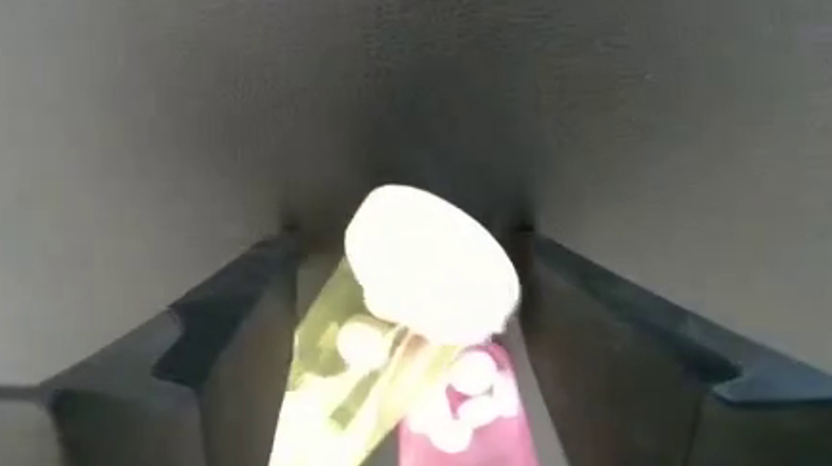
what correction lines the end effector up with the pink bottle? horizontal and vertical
About 0.8 centimetres right and 1.6 centimetres down.
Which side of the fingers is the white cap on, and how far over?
My estimate is 0.4 centimetres right.
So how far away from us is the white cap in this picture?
It's 9.5 centimetres away.
